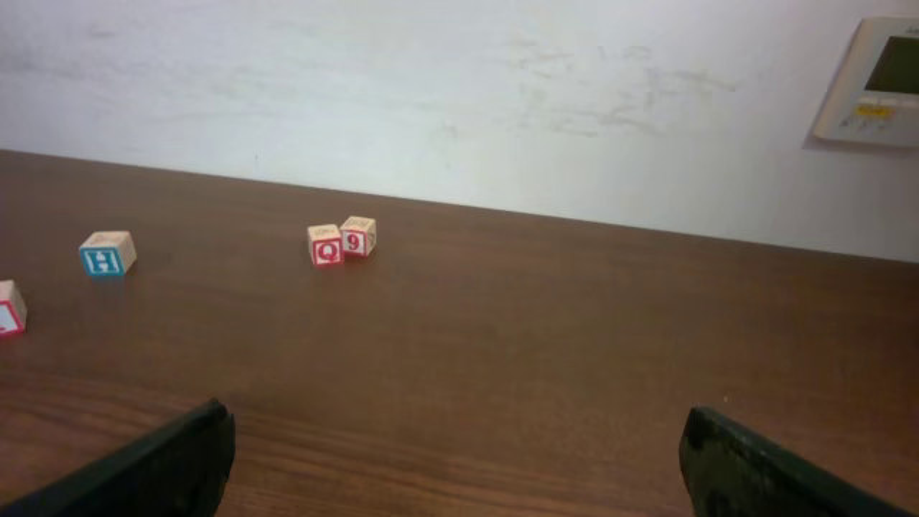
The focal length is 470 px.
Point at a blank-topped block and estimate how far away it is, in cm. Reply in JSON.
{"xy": [106, 250], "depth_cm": 41.0}
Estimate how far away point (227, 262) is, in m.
0.460
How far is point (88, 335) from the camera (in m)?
0.353
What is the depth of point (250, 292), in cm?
41.7
